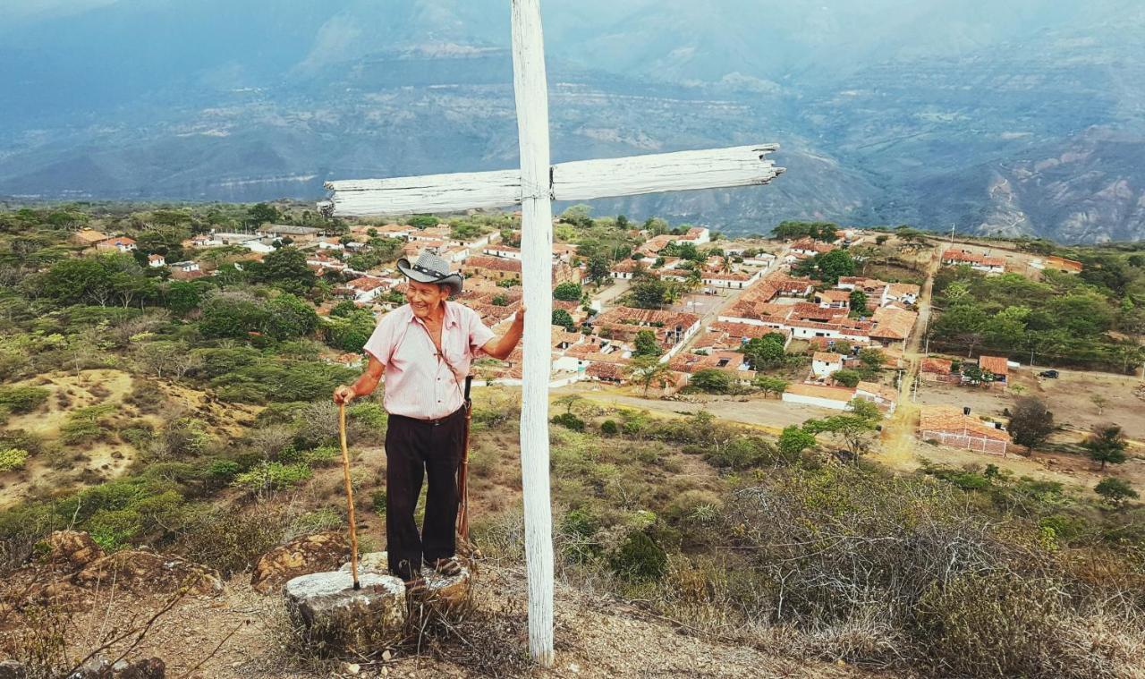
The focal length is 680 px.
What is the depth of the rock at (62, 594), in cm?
403.9
